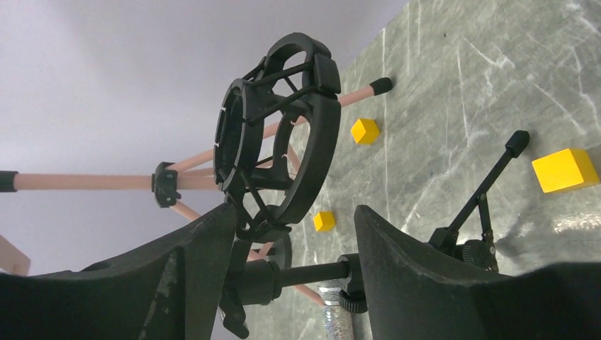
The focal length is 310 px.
Q1. Is the yellow cube at [564, 169] right of the gripper or left of it?
A1. right

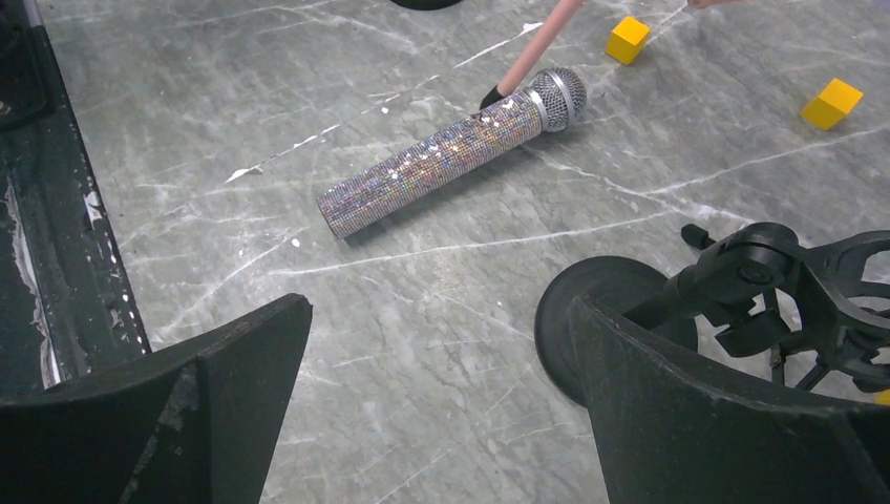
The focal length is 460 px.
Q2. Is the small tripod stand at [755, 263] right of the gripper or left of it?
A2. right

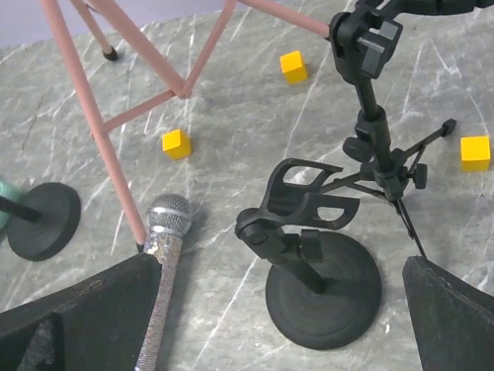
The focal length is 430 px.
Q3. Is the yellow cube at [474, 144] right of the gripper or left of it?
A3. right

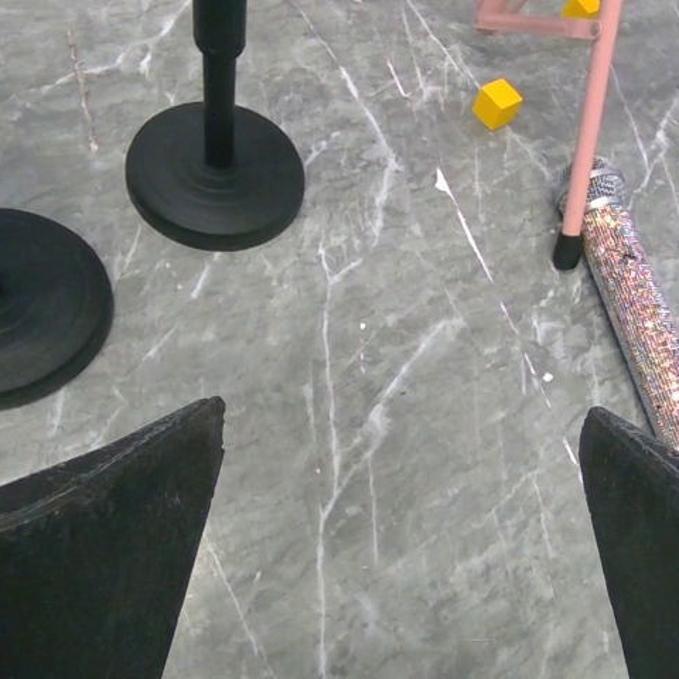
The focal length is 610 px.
Q4. Is the yellow cube at [495, 106] right of the gripper or left of it?
A4. right

